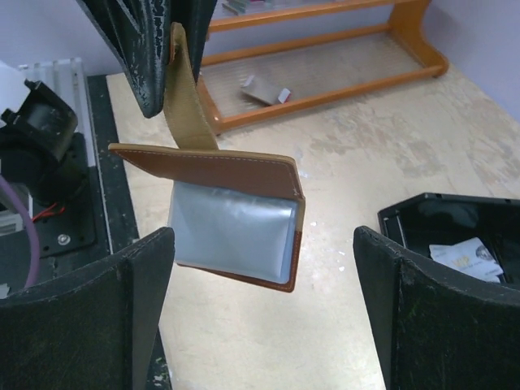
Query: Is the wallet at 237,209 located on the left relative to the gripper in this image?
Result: Yes.
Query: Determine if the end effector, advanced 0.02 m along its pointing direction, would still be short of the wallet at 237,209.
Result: Yes.
